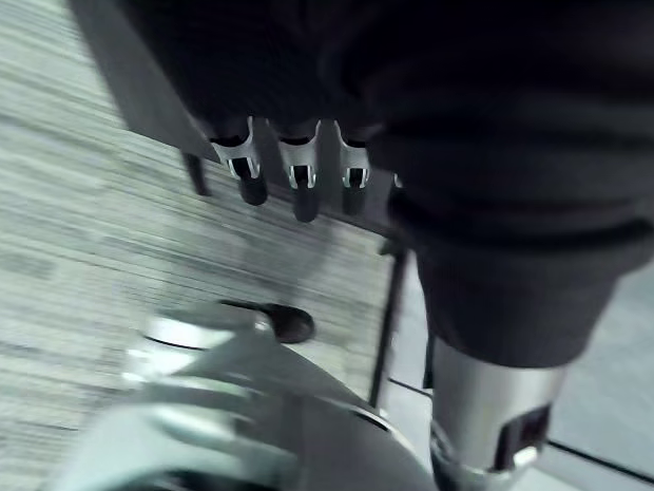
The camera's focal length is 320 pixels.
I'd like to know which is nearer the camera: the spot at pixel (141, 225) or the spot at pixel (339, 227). spot at pixel (141, 225)
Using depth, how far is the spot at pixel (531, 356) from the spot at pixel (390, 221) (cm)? 4.3
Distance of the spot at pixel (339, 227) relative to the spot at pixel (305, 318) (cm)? 19.7
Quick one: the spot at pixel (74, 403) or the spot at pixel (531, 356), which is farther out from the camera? spot at pixel (74, 403)
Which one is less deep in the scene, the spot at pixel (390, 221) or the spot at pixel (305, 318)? spot at pixel (390, 221)
